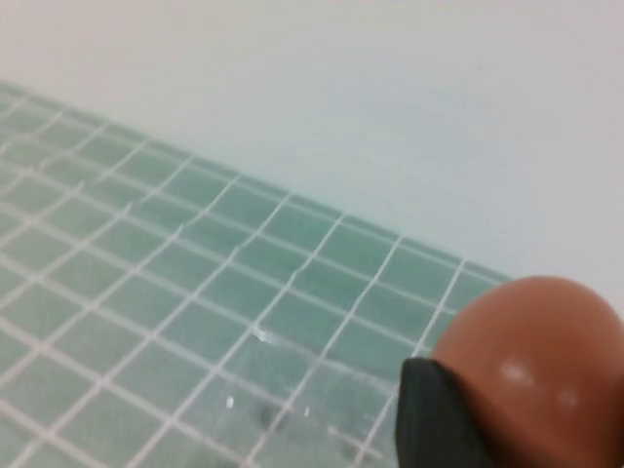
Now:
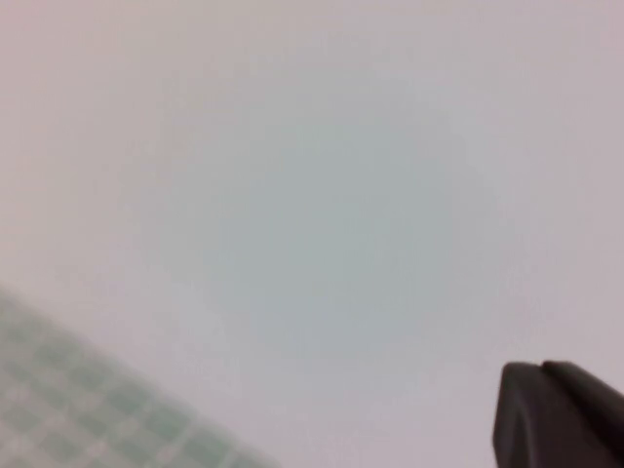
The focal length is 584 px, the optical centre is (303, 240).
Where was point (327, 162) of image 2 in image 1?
out of view
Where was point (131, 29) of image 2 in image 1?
out of view
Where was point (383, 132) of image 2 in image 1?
out of view
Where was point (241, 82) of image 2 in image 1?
out of view
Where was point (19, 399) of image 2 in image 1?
[84, 230]
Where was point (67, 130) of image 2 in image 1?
out of view
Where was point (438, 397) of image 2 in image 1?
[617, 155]
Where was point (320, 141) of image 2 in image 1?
out of view
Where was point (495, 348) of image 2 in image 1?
out of view
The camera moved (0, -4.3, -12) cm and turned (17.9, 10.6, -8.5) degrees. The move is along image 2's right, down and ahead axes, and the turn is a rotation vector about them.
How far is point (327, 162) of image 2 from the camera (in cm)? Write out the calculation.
Match in image 1: out of view, so can't triangulate
Depth by eye ≈ 41.1 cm
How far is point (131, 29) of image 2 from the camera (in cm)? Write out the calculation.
Match in image 1: out of view, so can't triangulate
Depth by eye ≈ 41.8 cm
